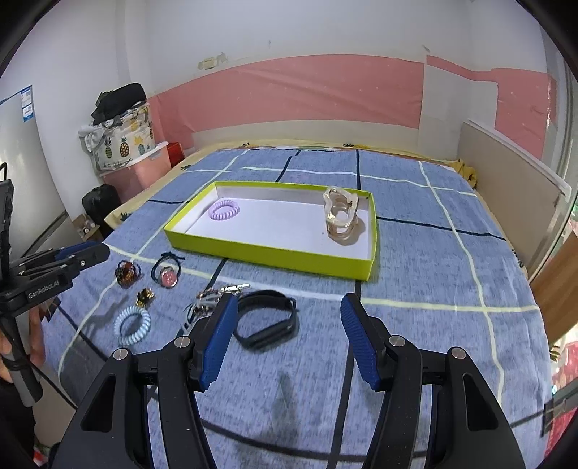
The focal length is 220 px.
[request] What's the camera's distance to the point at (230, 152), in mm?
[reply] It's roughly 618mm from the lens.
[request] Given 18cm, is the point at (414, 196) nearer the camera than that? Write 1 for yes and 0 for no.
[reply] 0
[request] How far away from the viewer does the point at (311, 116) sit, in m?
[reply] It's roughly 1.295m from the lens.
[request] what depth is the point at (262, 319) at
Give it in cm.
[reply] Roughly 20.6cm.
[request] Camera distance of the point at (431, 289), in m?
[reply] Estimated at 0.213m.
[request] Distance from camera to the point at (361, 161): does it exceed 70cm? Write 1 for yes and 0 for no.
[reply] 0
